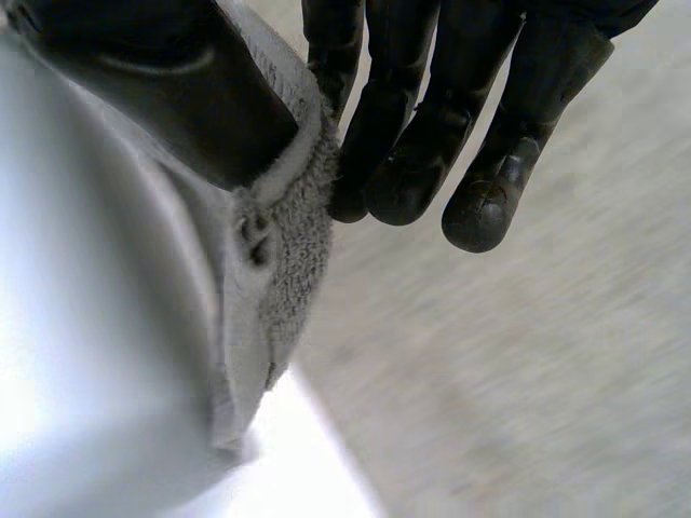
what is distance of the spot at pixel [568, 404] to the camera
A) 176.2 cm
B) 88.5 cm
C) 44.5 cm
C) 44.5 cm
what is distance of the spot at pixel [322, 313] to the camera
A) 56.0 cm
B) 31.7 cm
A) 56.0 cm
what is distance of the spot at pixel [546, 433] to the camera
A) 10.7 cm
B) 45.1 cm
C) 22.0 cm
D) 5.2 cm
B) 45.1 cm
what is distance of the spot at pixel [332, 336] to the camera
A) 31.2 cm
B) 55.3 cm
B) 55.3 cm
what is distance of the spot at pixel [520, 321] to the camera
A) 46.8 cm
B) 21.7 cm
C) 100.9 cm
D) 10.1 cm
A) 46.8 cm
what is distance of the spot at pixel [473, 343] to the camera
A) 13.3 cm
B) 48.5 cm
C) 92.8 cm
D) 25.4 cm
B) 48.5 cm
